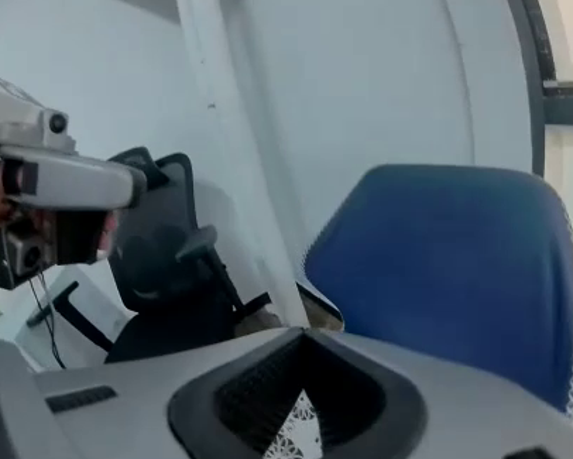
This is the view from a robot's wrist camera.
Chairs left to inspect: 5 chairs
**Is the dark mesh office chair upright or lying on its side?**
Upright

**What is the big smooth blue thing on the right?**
It looks like the back of a chair.

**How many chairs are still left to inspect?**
5 chairs

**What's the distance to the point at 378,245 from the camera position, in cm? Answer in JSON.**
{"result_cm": 30.8}

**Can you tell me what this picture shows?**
A close view past grey and black robot or gripper parts shows a dark mesh office chair and a blue chair back in front of a pale wall.

